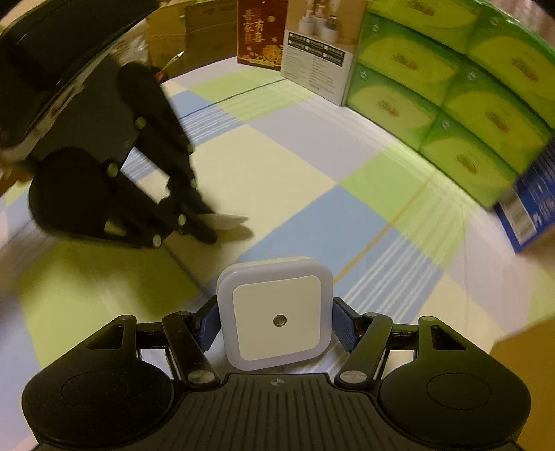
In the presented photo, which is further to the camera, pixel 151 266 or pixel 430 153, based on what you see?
pixel 430 153

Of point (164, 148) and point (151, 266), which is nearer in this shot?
point (164, 148)

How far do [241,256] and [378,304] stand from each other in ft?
0.393

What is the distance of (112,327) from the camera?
0.077 meters

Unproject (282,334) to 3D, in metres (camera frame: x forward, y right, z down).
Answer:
(0.124, 0.003, 0.047)

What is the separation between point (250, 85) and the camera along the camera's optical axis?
0.360 meters

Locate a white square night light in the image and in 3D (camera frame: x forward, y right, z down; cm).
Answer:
(273, 312), at (12.2, -0.1, 3.5)

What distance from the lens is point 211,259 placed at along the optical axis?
20.8 centimetres

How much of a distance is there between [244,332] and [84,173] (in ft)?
0.369

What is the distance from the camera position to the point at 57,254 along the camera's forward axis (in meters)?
0.193

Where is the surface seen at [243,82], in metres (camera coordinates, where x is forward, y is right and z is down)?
(0.367, -0.054, -0.258)

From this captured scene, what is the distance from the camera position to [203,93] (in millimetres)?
343

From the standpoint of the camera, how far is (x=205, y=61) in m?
0.893

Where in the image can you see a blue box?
(530,215)

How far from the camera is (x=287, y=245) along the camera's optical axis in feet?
0.723

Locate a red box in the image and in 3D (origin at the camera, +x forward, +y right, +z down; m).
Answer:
(262, 31), at (0.334, -0.023, -0.352)

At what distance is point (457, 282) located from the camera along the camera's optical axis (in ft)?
0.696

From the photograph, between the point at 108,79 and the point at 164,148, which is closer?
the point at 108,79

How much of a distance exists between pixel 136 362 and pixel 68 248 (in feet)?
0.725

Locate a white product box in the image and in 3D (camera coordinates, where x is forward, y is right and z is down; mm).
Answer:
(319, 52), at (304, 63, -275)

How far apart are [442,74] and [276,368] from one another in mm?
339
